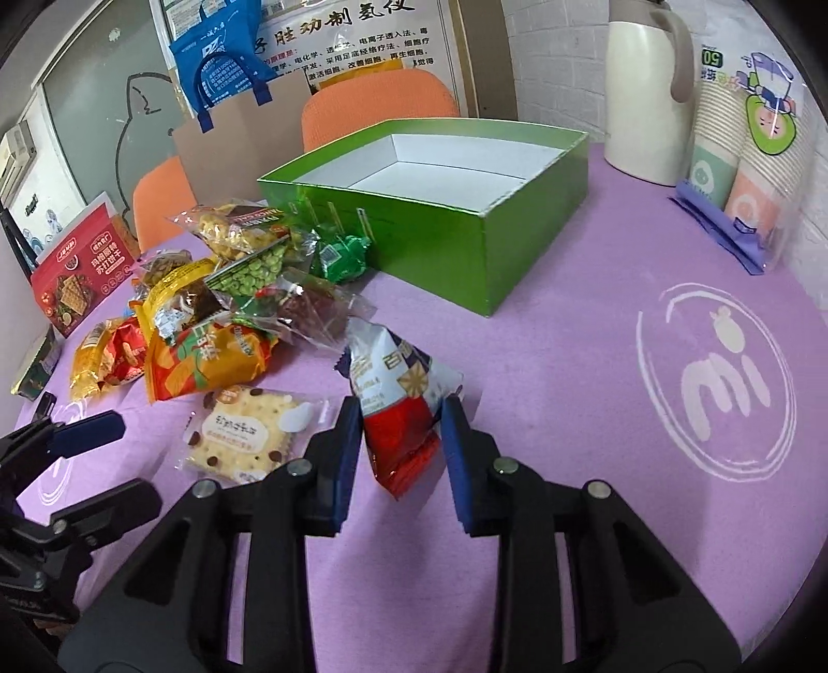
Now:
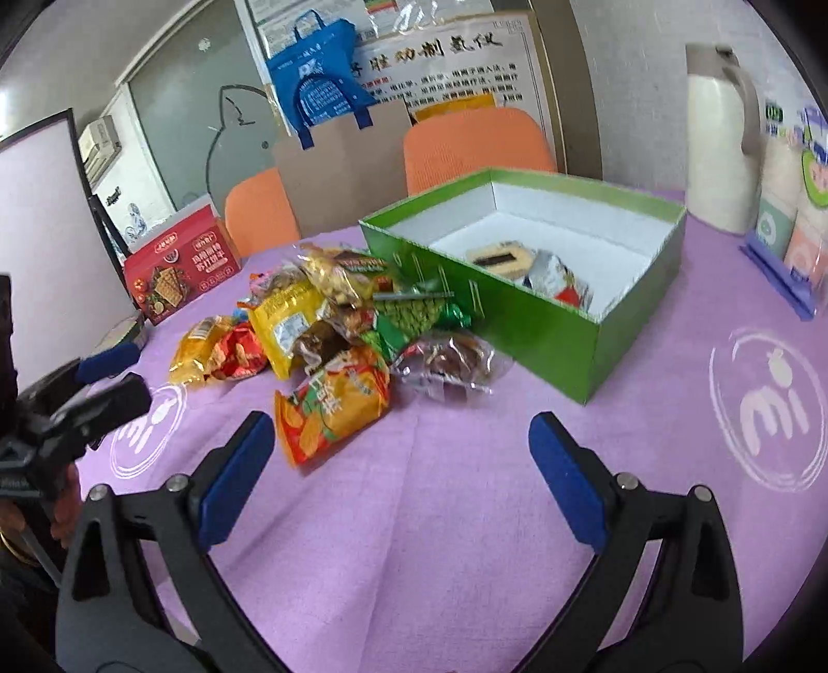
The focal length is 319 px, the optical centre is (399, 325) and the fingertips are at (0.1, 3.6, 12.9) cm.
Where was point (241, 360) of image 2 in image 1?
[129, 358]
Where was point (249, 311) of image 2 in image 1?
[138, 308]
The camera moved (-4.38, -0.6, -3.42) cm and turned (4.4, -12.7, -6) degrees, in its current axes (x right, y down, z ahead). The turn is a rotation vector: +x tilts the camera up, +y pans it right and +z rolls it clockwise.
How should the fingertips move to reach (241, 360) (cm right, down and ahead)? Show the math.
Match in image 1: (129, 358)
Lens distortion: too large to triangulate
Depth by eye ≈ 28.4 cm
Right of the camera ≈ -15.5 cm
Down from the camera ≈ 3.4 cm
Offset = (right, down, depth) − fingertips = (-15.5, 3.4, 28.4) − (0.1, 3.6, 12.9) = (-15.6, -0.2, 15.5) cm
Is that point where the fingertips would close? no
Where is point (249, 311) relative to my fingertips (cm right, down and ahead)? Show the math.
Match in image 1: (138, 308)
Lens distortion: too large to triangulate
Depth by eye ≈ 29.0 cm
Right of the camera ≈ -14.8 cm
Down from the camera ≈ -1.3 cm
Offset = (right, down, depth) − fingertips = (-14.8, -1.3, 29.0) − (0.1, 3.6, 12.9) = (-14.9, -4.9, 16.1) cm
Is that point where the fingertips would close? no
